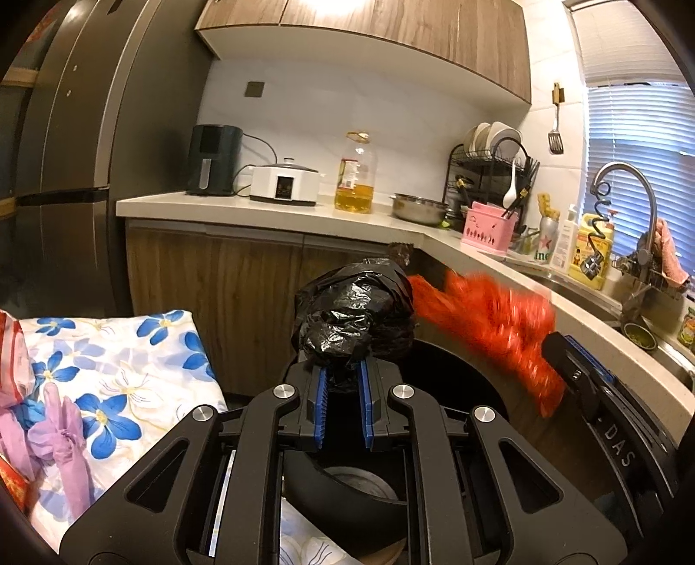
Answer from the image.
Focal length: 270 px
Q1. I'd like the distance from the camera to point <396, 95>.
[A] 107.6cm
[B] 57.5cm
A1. A

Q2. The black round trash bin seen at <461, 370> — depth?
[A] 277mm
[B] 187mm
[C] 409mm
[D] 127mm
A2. A

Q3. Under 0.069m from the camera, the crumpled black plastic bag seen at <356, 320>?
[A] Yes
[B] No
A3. B

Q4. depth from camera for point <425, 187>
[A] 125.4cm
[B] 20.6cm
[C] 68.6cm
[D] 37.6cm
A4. A

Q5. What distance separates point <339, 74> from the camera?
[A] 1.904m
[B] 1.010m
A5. B

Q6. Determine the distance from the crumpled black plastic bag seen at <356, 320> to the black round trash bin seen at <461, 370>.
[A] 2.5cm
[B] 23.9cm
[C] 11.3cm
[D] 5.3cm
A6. B

